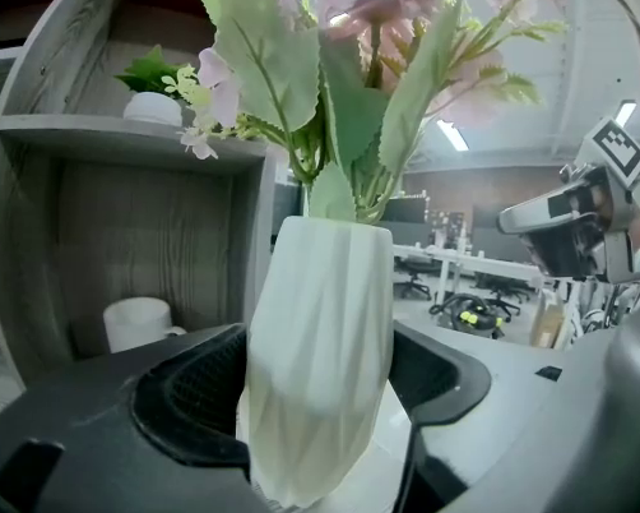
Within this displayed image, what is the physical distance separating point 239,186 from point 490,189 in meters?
2.98

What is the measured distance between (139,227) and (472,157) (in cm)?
378.8

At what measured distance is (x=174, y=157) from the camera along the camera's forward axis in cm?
15.2

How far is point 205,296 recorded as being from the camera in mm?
263

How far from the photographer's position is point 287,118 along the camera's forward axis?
76mm

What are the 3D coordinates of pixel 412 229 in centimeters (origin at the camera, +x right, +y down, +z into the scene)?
(104.0, -29.0, 204.1)

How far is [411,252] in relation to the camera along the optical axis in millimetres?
2029

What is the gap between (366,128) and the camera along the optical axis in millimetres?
76

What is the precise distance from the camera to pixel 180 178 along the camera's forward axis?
0.21 meters

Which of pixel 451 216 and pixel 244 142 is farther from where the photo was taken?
pixel 451 216

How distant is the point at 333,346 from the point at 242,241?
6.83 inches

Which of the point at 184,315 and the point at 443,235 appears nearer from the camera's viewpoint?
the point at 184,315

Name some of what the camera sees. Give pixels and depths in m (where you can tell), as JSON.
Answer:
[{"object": "small potted plant", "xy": [152, 95], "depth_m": 0.105}, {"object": "white mug", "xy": [135, 319]}, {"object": "blooms", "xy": [371, 1]}, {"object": "white faceted vase", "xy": [319, 350], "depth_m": 0.078}]

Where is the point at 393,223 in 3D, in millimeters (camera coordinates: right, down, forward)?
(890, -380, 2234)

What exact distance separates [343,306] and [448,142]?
151.97 inches

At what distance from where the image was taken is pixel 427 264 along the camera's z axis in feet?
8.94

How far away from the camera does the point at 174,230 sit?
220 mm

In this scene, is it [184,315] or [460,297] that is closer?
[184,315]
